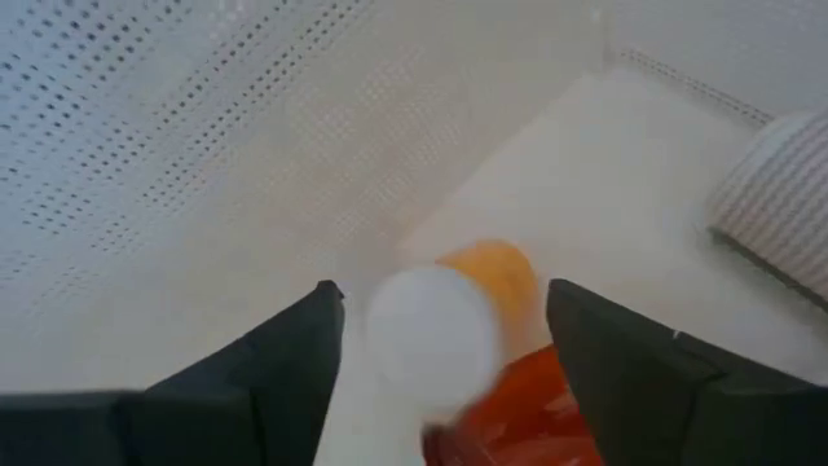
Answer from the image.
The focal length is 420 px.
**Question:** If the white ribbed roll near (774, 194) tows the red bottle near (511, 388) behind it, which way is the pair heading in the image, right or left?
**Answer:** right

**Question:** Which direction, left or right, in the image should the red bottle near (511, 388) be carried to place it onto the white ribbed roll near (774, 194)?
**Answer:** right

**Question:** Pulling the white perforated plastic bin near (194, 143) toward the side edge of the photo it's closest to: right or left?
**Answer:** left

